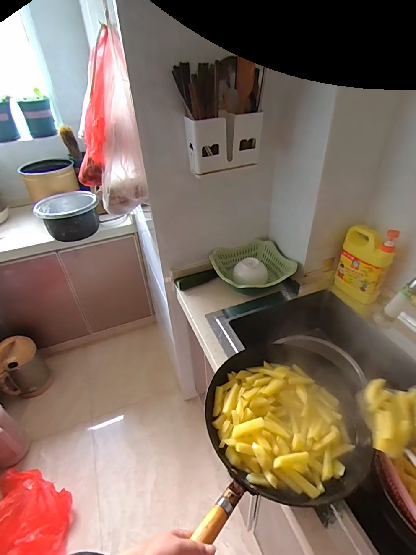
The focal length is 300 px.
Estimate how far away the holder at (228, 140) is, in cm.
81.4
